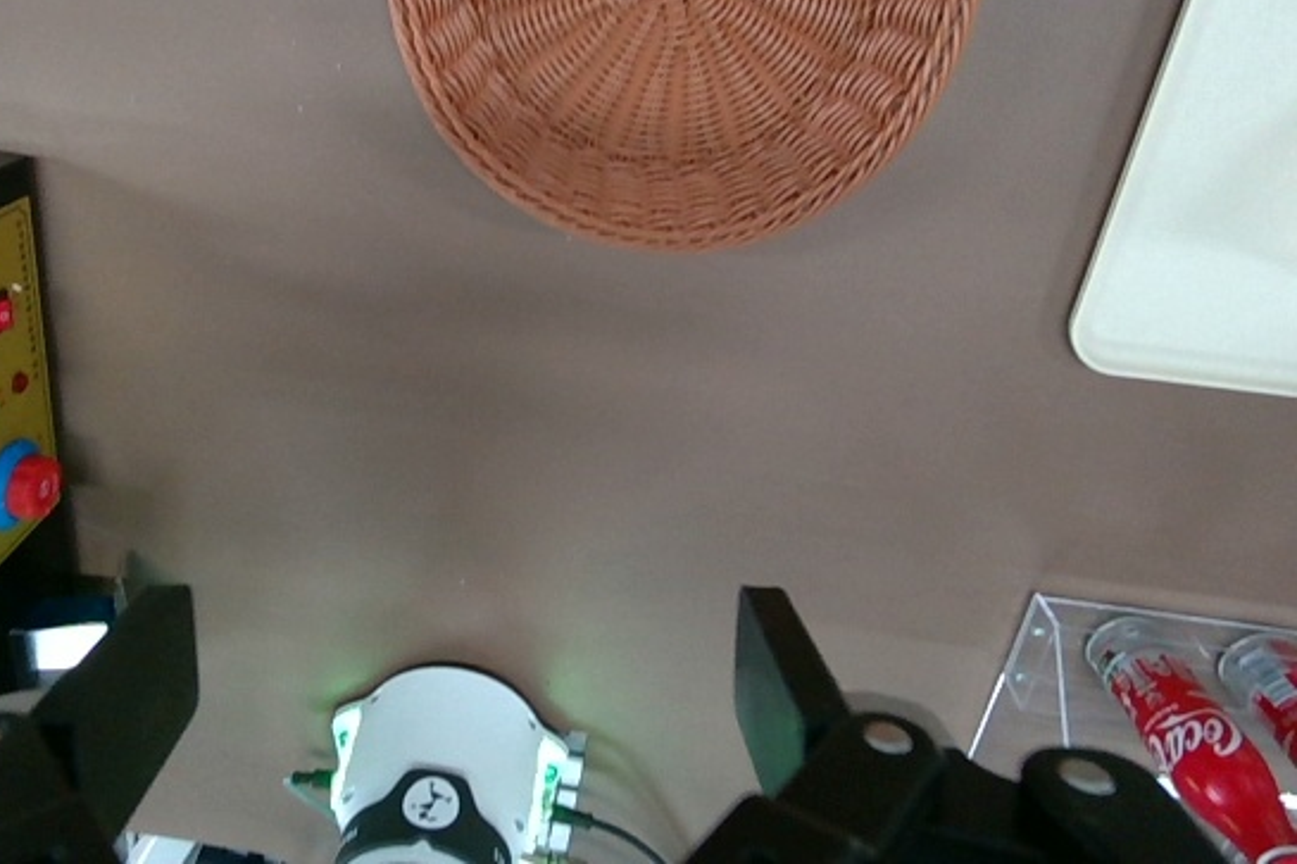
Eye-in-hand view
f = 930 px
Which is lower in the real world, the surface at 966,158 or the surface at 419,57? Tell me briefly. The one that's lower is the surface at 966,158.
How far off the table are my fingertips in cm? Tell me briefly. The tool tip's height over the table is 41.0 centimetres.
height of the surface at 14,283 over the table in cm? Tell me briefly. Relative to the table, the height of the surface at 14,283 is 4.2 centimetres.
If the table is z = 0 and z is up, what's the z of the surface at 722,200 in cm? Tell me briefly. Relative to the table, the height of the surface at 722,200 is 3.6 centimetres.
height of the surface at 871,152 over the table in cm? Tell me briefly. Relative to the table, the height of the surface at 871,152 is 5.5 centimetres.
